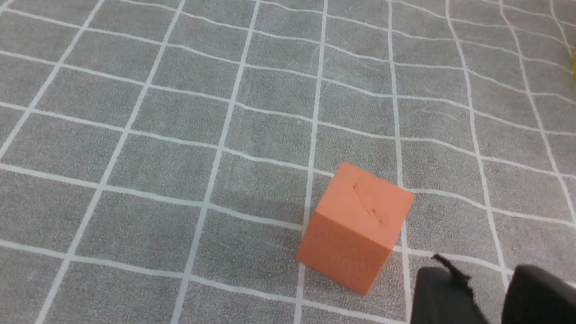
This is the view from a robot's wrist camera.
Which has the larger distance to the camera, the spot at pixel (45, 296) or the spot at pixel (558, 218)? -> The spot at pixel (558, 218) is the farther one.
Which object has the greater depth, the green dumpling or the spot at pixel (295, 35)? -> I don't see a green dumpling.
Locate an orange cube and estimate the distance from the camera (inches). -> (356, 226), 9 inches
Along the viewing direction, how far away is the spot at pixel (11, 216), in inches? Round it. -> Approximately 9 inches.
